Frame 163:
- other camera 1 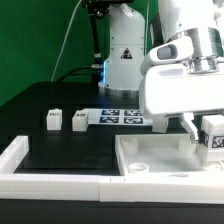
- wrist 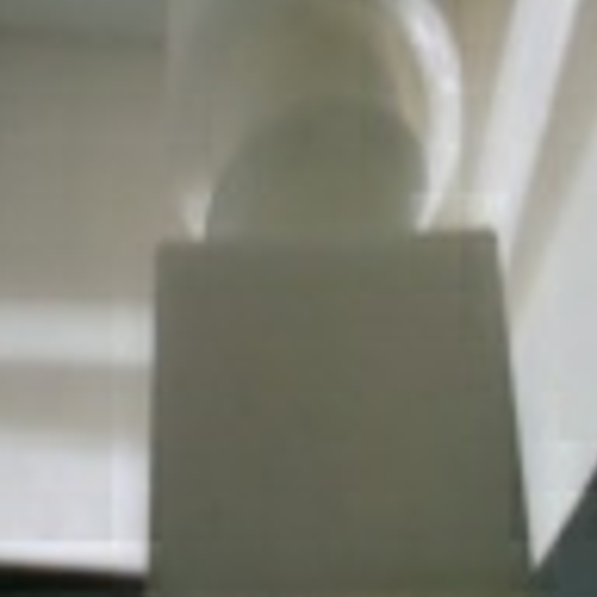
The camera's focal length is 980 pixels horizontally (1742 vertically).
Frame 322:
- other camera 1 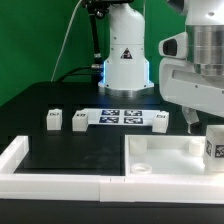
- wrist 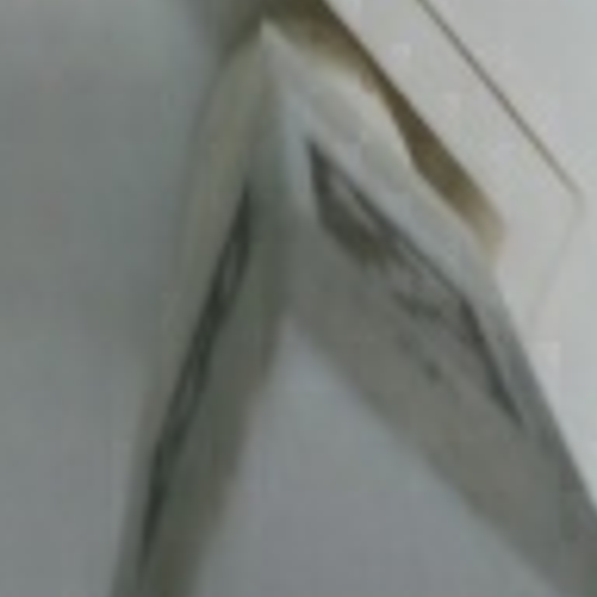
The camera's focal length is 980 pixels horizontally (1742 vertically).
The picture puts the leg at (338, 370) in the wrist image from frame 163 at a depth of 78 millimetres.
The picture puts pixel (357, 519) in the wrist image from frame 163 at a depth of 76 millimetres.
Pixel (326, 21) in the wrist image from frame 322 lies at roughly 132 millimetres from the camera.
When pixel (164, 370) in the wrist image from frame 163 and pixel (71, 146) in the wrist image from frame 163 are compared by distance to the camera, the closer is pixel (164, 370) in the wrist image from frame 163.
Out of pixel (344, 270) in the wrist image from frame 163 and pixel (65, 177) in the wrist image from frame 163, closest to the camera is pixel (344, 270) in the wrist image from frame 163.
